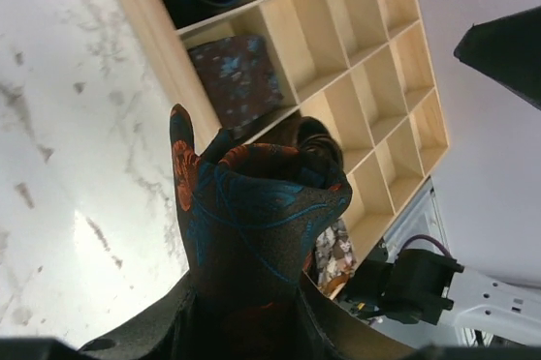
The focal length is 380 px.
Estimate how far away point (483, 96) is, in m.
0.593
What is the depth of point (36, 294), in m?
0.296
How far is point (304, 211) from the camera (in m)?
0.097
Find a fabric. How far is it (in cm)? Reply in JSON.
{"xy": [233, 66], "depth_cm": 31.1}
